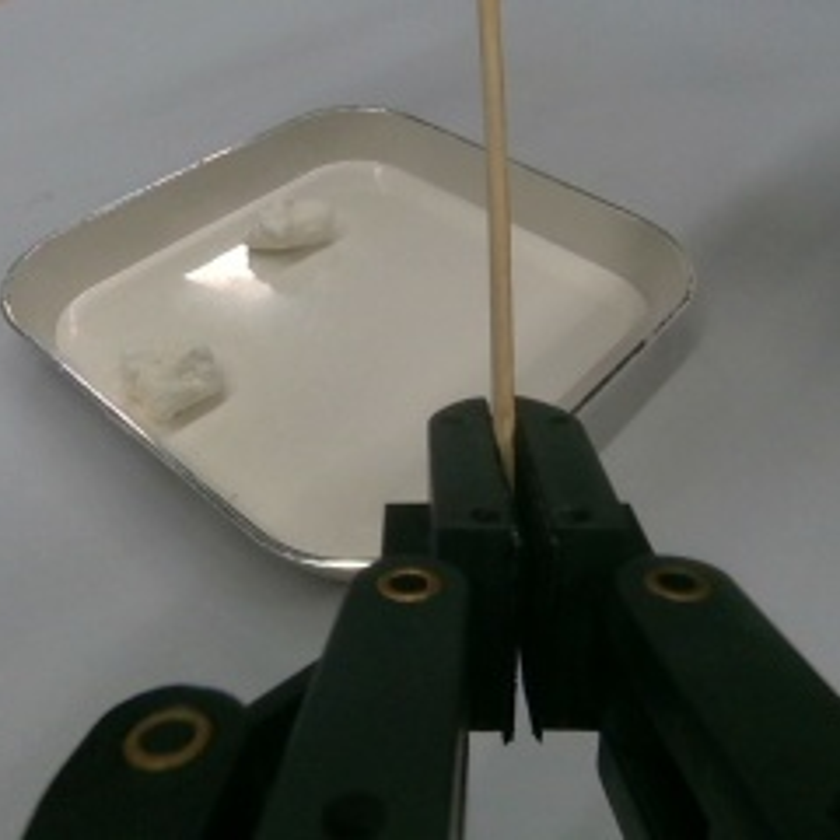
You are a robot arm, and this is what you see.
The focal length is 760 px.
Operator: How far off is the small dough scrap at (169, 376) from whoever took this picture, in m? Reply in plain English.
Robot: Seen from the camera, the small dough scrap at (169, 376) lies at a depth of 0.187m.
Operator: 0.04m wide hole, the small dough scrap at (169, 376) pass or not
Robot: Yes
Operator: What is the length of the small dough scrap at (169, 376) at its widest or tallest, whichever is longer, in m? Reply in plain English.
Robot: The longest visible dimension of the small dough scrap at (169, 376) is 0.024m.
